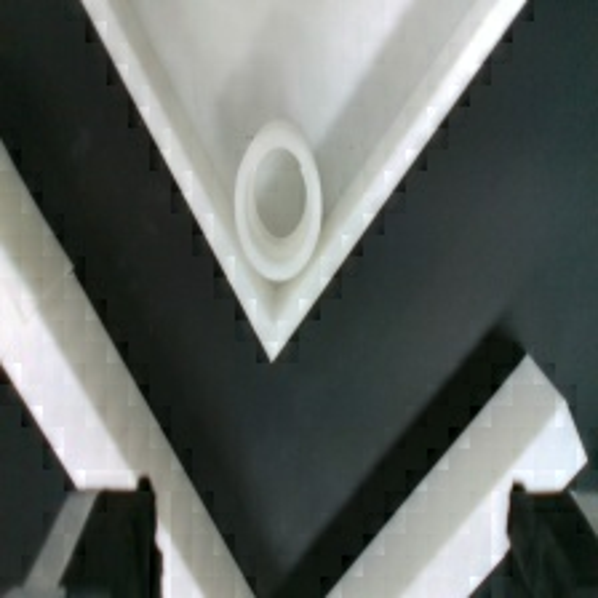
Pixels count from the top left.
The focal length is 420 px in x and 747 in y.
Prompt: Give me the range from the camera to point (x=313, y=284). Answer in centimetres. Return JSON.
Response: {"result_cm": 15.5}

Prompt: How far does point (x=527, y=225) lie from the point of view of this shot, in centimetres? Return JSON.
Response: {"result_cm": 19.0}

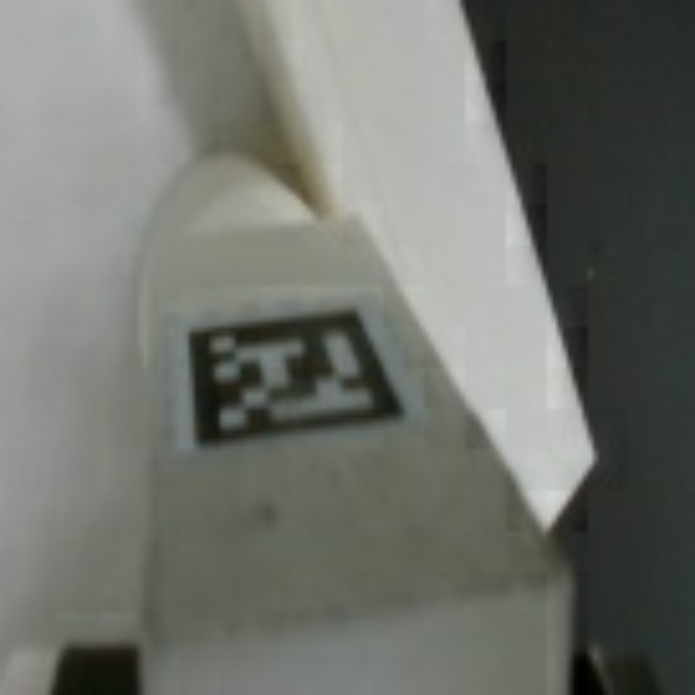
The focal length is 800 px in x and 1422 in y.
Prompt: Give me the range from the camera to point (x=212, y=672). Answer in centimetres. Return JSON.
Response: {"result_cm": 6.0}

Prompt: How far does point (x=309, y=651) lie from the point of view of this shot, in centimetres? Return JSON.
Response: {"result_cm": 6.2}

